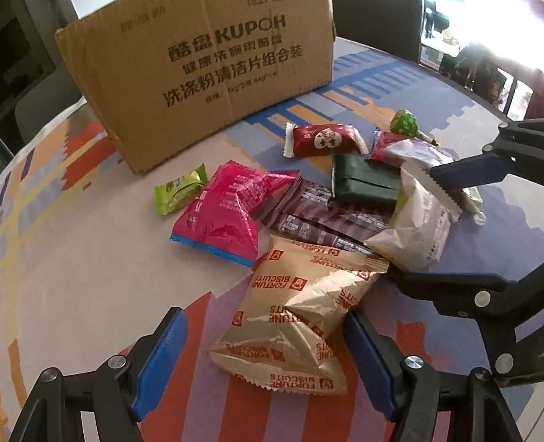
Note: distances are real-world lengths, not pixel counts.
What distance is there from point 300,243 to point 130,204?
14.4 centimetres

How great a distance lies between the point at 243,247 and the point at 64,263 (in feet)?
0.547

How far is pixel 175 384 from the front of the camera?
0.110 meters

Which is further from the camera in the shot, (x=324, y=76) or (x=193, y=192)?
(x=324, y=76)

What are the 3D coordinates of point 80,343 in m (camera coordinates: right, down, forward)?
(-0.133, 0.081, 0.126)

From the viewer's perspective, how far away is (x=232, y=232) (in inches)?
5.45

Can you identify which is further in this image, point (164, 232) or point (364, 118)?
point (364, 118)

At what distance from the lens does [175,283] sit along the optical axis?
0.145 meters

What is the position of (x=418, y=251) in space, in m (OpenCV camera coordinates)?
(0.068, 0.013, 0.105)

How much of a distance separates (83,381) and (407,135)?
0.811 feet

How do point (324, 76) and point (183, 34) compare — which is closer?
point (183, 34)

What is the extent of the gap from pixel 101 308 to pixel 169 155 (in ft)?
0.444

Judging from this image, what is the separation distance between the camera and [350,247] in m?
0.137

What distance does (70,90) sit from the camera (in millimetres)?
468

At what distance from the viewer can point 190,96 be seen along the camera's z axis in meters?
0.179

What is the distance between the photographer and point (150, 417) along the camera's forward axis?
0.324 ft

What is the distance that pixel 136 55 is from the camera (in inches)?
5.12

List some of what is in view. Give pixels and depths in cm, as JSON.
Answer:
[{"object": "pink pack", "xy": [227, 215], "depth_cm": 13.9}, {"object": "small green packet", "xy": [180, 188], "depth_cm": 17.2}, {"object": "cardboard box", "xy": [201, 64], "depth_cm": 16.5}]
